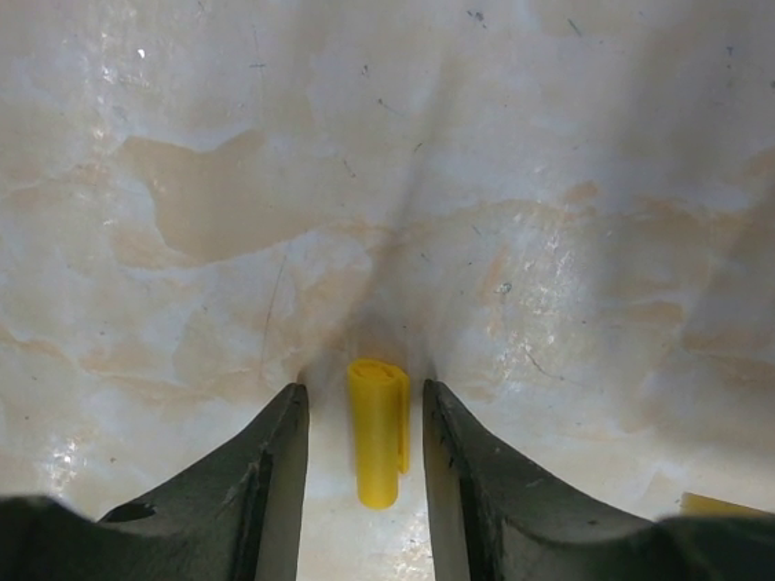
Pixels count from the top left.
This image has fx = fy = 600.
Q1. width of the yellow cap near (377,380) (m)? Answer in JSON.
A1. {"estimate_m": 0.014}

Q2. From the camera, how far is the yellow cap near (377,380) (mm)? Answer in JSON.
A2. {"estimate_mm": 142}

